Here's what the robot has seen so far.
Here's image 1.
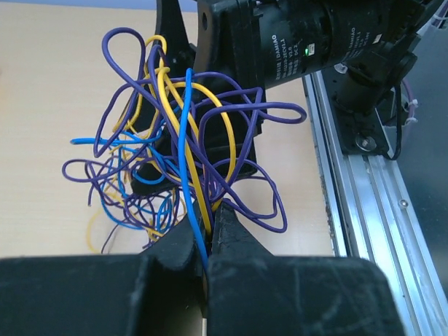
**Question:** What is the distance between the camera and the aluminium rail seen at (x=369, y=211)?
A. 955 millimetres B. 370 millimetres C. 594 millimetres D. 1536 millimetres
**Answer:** B.

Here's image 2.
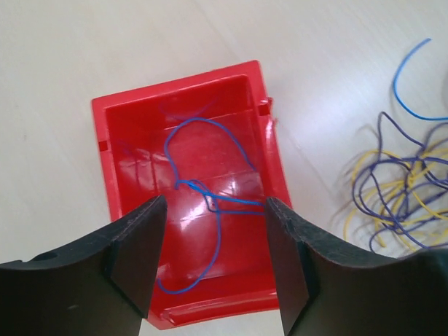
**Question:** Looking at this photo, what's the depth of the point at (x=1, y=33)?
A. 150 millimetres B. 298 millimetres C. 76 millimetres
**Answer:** B.

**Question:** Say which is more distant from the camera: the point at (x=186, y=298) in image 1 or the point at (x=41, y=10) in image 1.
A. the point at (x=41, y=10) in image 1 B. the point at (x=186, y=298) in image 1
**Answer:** A.

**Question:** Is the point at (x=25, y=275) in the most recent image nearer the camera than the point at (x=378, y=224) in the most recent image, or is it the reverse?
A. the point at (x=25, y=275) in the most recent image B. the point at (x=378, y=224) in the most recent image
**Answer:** A.

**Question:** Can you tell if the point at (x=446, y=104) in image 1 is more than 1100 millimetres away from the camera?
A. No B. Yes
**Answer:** A.

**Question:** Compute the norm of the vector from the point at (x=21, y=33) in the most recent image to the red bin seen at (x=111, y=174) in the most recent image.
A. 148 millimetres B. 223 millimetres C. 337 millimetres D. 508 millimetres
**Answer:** B.

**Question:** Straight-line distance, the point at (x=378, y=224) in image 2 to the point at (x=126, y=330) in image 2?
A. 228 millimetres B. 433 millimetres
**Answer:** A.

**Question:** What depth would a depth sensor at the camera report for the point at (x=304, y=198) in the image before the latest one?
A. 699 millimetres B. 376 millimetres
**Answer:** B.

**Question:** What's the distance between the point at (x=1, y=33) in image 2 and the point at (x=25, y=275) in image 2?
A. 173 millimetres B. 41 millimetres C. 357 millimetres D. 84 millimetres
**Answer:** C.

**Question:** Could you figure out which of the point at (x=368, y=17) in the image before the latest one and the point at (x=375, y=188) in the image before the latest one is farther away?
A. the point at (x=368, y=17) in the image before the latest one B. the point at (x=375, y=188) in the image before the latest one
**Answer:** B.

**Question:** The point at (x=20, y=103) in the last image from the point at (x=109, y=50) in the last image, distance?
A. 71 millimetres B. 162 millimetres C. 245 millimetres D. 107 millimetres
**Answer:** D.

